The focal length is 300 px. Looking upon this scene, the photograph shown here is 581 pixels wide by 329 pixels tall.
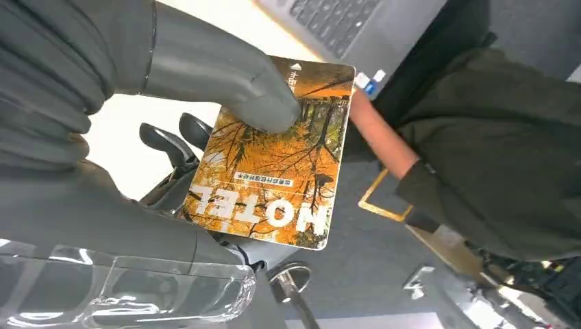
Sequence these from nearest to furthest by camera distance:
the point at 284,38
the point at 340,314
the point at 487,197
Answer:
the point at 284,38, the point at 487,197, the point at 340,314

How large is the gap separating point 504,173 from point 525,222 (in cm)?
9.3

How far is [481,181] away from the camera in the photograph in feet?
1.873

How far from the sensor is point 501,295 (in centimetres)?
153.6

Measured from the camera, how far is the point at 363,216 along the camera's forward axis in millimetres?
2115

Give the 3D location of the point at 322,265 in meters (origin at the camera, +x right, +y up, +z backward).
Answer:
(0.230, -0.726, -2.181)

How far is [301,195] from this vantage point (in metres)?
0.103

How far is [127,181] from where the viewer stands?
0.376m

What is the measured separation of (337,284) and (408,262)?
3.062 ft

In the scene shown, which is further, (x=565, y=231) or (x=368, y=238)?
(x=368, y=238)

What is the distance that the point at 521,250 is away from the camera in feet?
1.724

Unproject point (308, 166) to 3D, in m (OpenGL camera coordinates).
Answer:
(0.006, 0.000, -0.107)

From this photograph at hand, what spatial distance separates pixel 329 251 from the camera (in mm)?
2127

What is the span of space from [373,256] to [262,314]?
55.81 inches

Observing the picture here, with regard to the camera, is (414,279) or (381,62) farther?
(414,279)

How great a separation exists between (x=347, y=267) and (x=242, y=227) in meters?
2.473

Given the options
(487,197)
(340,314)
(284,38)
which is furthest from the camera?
(340,314)

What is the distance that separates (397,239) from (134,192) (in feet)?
8.315

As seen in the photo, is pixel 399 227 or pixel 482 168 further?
pixel 399 227

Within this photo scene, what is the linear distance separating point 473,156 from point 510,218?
13.2cm

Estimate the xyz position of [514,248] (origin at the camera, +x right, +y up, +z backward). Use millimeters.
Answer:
(406, -148, -534)

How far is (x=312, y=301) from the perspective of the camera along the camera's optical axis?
2.389 m

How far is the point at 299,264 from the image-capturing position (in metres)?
2.061
